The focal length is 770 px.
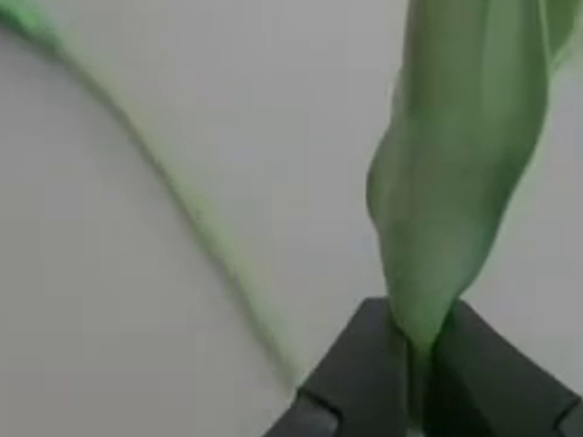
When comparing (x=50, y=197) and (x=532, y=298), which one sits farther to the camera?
(x=50, y=197)

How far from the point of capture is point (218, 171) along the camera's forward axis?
0.26 metres

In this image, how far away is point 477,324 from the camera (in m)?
0.09

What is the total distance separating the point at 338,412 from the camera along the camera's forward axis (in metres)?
0.07

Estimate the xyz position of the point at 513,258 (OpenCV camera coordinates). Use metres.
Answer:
(0.070, 0.012, 0.234)

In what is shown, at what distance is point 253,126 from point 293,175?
0.02m

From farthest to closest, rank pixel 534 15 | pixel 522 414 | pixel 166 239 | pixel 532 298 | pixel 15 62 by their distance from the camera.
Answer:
1. pixel 15 62
2. pixel 166 239
3. pixel 532 298
4. pixel 534 15
5. pixel 522 414

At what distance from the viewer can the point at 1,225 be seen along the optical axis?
26.1cm

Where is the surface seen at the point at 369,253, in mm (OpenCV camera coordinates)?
(25, 11, 241)

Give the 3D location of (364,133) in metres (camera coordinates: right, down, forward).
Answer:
(0.025, -0.029, 0.255)

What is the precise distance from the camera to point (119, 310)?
246 mm

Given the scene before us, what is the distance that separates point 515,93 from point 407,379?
0.04 m

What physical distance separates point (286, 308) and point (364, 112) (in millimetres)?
71

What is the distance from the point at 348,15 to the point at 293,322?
0.366 ft

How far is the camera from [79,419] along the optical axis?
237 millimetres

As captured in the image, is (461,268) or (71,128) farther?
(71,128)

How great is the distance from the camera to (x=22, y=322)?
24.9cm

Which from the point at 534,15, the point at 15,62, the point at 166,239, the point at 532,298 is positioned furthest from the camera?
the point at 15,62

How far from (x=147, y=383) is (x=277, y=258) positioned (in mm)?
55

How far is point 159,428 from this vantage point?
233mm

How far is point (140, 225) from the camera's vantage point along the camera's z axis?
25.5cm

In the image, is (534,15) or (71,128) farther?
(71,128)

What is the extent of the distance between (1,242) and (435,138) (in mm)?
201
